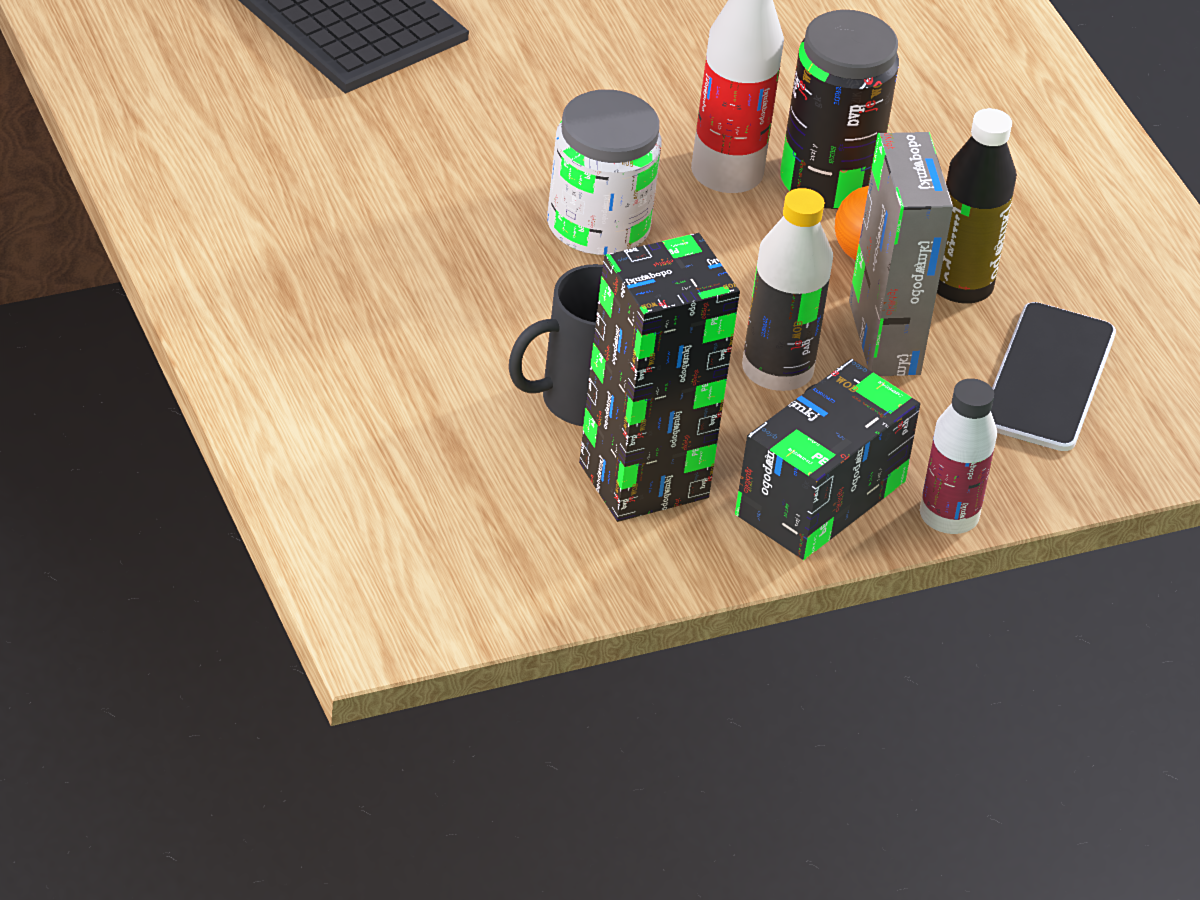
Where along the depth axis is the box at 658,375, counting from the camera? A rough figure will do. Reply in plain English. The box at 658,375 sits about 3.2 m away.
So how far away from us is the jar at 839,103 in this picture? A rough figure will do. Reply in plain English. About 3.5 m.
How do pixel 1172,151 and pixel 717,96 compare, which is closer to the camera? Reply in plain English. Pixel 717,96 is the nearer one.
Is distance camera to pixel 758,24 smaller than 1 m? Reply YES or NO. NO
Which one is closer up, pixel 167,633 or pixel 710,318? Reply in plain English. Pixel 710,318.
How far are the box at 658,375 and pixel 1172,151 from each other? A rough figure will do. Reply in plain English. About 2.1 m, straight-line.
